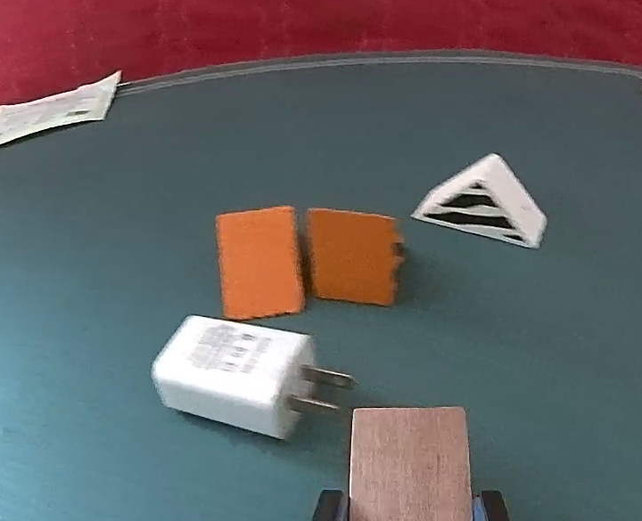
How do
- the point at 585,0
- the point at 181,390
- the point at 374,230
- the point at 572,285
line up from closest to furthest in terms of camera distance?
1. the point at 181,390
2. the point at 374,230
3. the point at 572,285
4. the point at 585,0

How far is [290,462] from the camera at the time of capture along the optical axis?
151 millimetres

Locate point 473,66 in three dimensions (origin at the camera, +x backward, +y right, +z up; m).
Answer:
(-0.469, 0.130, 0.182)

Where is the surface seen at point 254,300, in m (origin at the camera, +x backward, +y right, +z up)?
(-0.204, -0.025, -0.014)

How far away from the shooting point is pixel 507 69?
464 millimetres

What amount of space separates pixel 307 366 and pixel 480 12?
1.559 feet

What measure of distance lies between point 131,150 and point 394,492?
314 millimetres

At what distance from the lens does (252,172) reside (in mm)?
308

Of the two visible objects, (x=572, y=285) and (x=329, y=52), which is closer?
(x=572, y=285)

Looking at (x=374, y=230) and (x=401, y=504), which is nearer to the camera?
(x=401, y=504)

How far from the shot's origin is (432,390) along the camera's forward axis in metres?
0.17

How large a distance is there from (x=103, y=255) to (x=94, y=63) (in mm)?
350

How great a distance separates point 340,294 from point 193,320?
0.06 metres

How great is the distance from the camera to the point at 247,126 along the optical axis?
1.204 ft

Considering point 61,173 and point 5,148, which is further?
point 5,148

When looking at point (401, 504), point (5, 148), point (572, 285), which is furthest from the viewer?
point (5, 148)

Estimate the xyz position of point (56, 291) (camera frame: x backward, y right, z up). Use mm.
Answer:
(-233, -122, -9)

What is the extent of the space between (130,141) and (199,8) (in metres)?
0.20

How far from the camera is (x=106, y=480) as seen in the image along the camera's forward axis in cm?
15.0

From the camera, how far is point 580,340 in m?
0.18

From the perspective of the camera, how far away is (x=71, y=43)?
19.45 inches

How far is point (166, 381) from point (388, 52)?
1.419 feet

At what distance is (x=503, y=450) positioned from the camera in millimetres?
147
